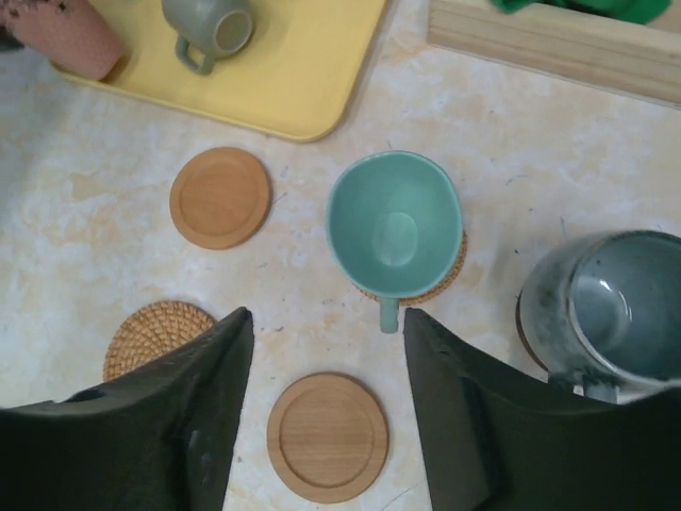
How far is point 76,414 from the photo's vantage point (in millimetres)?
56

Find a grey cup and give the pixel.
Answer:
[612,303]

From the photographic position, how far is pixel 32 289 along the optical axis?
0.367 m

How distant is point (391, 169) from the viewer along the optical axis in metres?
0.283

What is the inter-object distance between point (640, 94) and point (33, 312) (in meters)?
0.533

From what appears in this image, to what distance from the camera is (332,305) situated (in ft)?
1.069

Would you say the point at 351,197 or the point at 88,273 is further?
the point at 88,273

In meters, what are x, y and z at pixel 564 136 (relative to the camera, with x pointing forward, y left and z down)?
(0.327, -0.177, -0.097)

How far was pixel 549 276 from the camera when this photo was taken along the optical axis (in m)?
0.238

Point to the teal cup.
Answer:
[394, 228]

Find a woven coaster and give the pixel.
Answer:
[452,272]

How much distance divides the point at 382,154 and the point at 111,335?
26.7cm

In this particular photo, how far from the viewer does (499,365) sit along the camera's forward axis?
9.4 centimetres

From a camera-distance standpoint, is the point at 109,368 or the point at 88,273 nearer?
the point at 109,368

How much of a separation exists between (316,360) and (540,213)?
204 millimetres

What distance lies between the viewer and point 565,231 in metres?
0.312

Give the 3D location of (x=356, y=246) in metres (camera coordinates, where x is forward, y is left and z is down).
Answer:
(0.299, -0.012, -0.009)

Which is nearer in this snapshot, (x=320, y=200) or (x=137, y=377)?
(x=137, y=377)

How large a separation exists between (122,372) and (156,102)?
0.238 m

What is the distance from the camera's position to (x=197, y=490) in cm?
8.7
